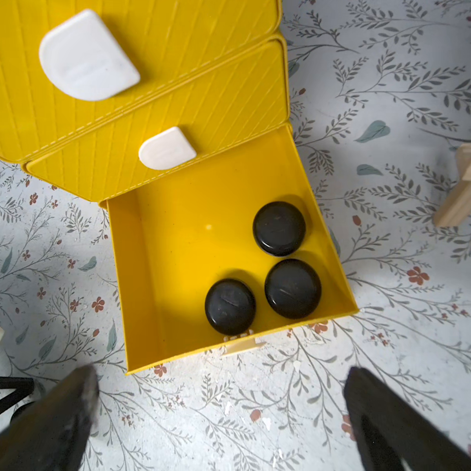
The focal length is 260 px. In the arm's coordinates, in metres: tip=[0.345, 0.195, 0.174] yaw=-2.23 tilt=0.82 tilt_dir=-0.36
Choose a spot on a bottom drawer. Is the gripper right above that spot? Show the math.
Bottom drawer: pixel (184, 242)
Going straight down, the gripper lands at: (278, 345)
Error right in the image ≈ -0.097 m
Error up in the image ≈ 0.097 m
Image right, in the arm's axes = (cos(yaw), sin(yaw)) = (cos(-2.23), sin(-2.23)) = (-0.612, -0.790)
Image up, in the arm's axes = (-sin(yaw), cos(yaw)) = (0.790, -0.612)
Move = error right × image right + error up × image up = -0.097 × (-0.612, -0.790) + 0.097 × (0.790, -0.612) = (0.136, 0.017) m
Target = tip + move = (0.345, 0.195) + (0.136, 0.017) = (0.481, 0.212) m
Length of the move = √(0.136² + 0.017²) = 0.137 m
Lined up (within 0.02 m)? 0.137 ≥ 0.02, so no
